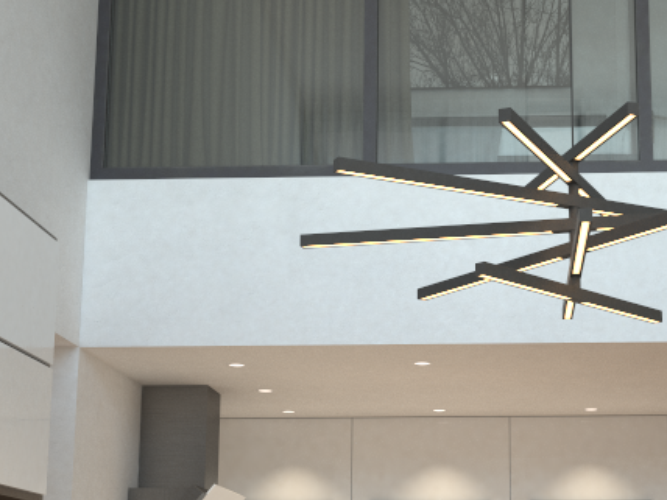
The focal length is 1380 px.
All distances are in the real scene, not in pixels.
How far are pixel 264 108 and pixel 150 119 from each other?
1.57 feet

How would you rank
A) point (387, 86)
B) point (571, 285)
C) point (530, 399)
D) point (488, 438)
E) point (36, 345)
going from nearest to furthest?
point (571, 285), point (36, 345), point (387, 86), point (530, 399), point (488, 438)

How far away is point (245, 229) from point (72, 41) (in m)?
1.01

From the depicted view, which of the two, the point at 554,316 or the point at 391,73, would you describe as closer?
the point at 554,316

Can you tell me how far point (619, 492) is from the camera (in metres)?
7.25

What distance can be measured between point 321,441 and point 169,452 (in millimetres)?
1264

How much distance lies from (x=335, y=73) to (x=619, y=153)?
1.23 m

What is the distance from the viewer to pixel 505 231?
291cm

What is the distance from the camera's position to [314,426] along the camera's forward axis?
24.8ft

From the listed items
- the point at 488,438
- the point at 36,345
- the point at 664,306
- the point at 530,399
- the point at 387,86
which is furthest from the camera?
the point at 488,438

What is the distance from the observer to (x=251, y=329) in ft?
18.3

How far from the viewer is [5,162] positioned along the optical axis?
193 inches

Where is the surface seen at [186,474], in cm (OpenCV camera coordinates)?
(-68, 104, 644)

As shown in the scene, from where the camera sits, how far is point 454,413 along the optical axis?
7.36 metres

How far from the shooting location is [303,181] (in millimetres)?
5711

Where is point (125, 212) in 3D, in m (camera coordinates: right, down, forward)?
(-0.84, -0.15, 5.77)

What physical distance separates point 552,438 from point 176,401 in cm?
211

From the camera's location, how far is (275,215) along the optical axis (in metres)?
5.69

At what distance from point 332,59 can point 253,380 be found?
5.03 feet

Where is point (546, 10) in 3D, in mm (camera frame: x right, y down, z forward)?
(895, -1005, 5824)

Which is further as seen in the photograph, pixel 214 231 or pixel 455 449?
pixel 455 449

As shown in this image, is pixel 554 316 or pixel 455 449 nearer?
pixel 554 316

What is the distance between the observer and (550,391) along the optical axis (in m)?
6.60
